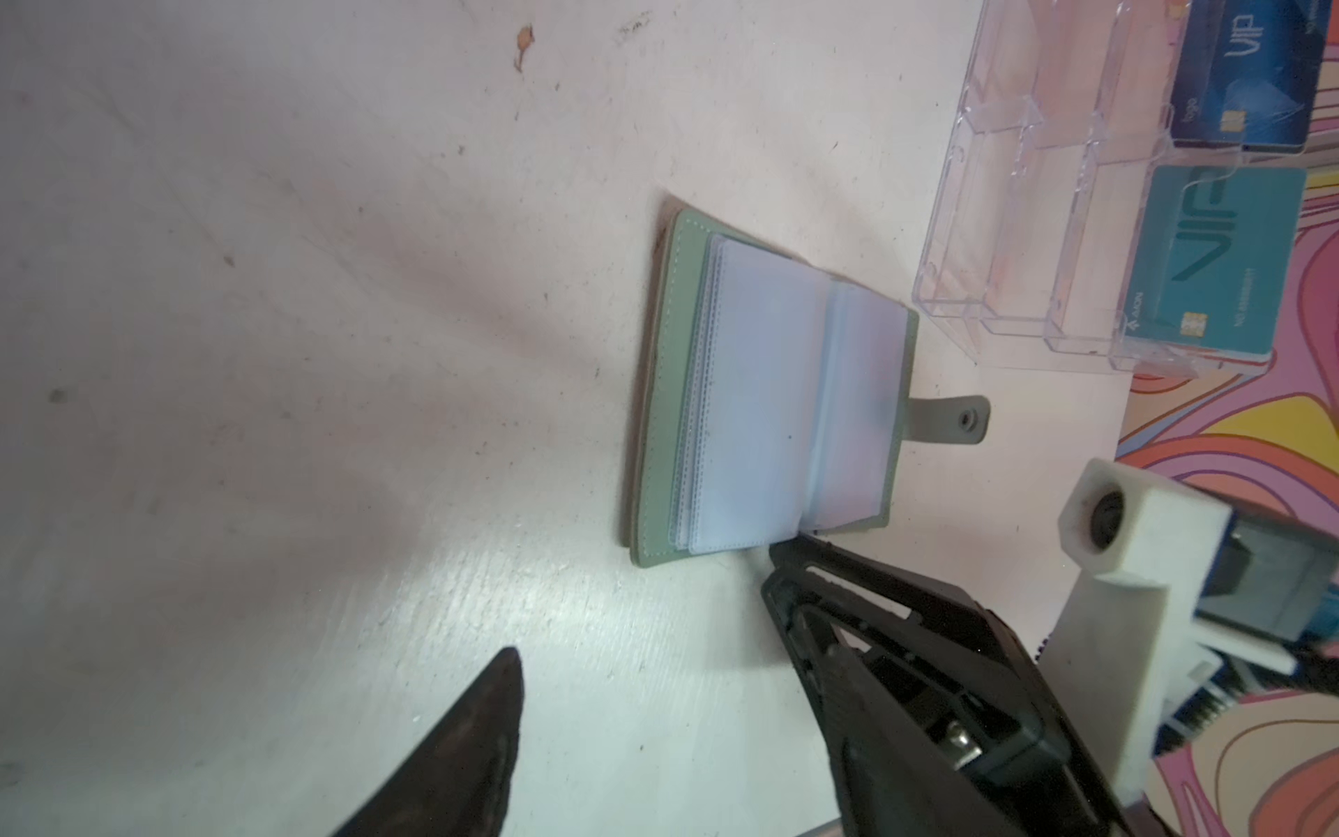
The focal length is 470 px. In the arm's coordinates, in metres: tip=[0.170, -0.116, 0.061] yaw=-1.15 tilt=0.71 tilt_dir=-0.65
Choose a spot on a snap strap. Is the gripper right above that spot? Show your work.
Snap strap: at (949, 418)
Going straight down, the gripper lands at: (553, 572)
Error right in the picture ~ 0.204 m
Error up in the picture ~ 0.026 m
Picture right, in the arm's axes = (cos(yaw), sin(yaw)) = (cos(-1.15), sin(-1.15)) = (0.408, -0.913)
Picture up, in the arm's axes = (-sin(yaw), cos(yaw)) = (0.913, 0.408)
Move = error right * picture right + error up * picture up = 0.204 * (0.408, -0.913) + 0.026 * (0.913, 0.408) = (0.107, -0.176) m
New position = tip + move = (0.170, -0.116) + (0.107, -0.176) = (0.277, -0.292) m
Length of the move = sqrt(0.107**2 + (-0.176)**2) = 0.206 m
Lined up (within 0.02 m)? 0.206 >= 0.02, so no
